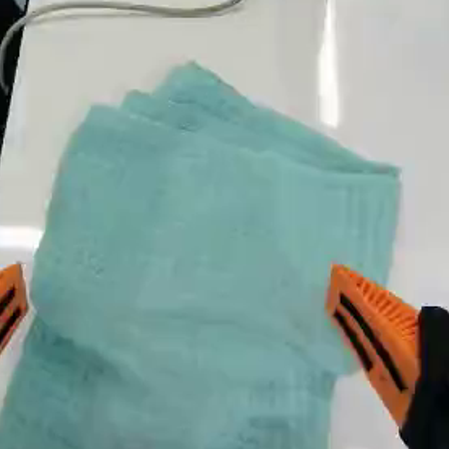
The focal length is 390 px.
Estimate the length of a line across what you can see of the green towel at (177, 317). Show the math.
Real span ≈ 17.1 cm
Edges: (32, 277), (352, 367)
Span in the image = √((352 − 32)² + (367 − 277)²) = 332 px
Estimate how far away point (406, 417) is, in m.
0.120
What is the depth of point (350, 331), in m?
0.160
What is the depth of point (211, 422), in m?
0.180
